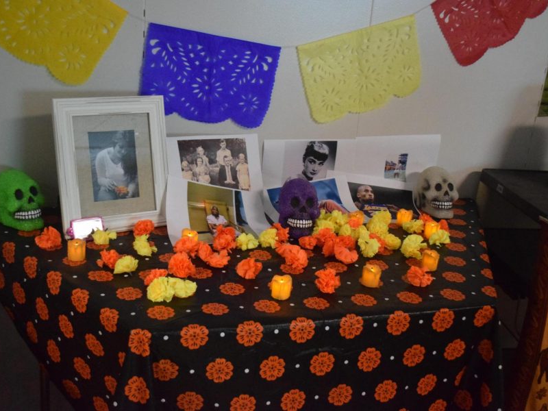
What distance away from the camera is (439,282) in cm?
109

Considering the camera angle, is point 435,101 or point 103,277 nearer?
point 103,277

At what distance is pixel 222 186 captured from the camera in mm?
1382

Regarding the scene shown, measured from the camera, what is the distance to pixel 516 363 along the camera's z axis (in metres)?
1.19

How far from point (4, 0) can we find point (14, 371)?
3.28 ft

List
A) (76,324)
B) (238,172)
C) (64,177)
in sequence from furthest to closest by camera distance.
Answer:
1. (238,172)
2. (64,177)
3. (76,324)

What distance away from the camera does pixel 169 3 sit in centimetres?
126

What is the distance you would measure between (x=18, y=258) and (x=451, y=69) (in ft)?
4.17

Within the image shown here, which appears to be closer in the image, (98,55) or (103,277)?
(103,277)

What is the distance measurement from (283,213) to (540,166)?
94 centimetres

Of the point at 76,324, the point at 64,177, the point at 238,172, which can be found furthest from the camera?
the point at 238,172

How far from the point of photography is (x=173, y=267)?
3.37 ft

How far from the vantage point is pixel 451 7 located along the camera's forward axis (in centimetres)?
144

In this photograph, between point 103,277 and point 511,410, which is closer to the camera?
point 103,277

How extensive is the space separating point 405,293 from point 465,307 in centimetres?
12

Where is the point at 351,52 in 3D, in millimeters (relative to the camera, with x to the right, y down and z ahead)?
(215, -428, 1424)

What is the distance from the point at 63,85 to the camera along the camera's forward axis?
49.3 inches

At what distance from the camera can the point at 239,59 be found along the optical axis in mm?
1356

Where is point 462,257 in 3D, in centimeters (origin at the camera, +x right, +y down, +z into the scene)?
(45, 12, 122)

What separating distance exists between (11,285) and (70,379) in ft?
0.87

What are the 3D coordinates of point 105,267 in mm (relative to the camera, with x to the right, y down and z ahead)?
(-354, 130, 1058)

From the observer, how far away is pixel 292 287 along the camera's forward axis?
3.39 feet

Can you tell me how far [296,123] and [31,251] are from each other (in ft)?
2.53
